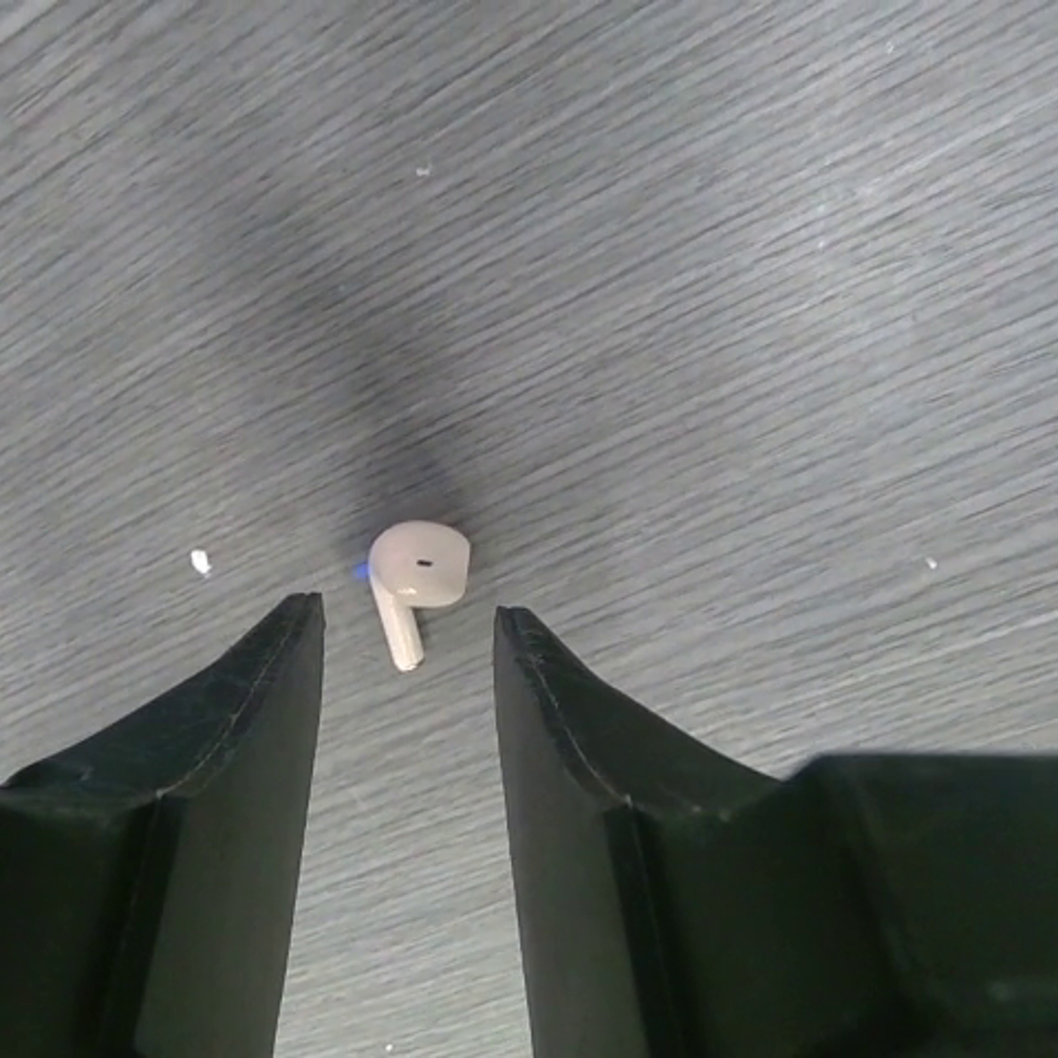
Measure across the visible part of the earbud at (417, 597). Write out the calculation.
Physical size ≈ 1.6 cm
Edge pixels: (375, 597), (461, 597)
Size in pixels = 461 − 375 = 86 px
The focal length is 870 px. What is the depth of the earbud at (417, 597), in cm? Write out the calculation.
Depth = focal length × physical size / size in pixels = 870 × 1.6 / 86 = 16.2 cm
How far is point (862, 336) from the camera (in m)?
0.14
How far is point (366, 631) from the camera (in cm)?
16.8
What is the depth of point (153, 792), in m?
0.07
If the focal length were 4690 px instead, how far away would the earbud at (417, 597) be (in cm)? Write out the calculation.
Depth = focal length × physical size / size in pixels = 4690 × 1.6 / 86 = 87.3 cm
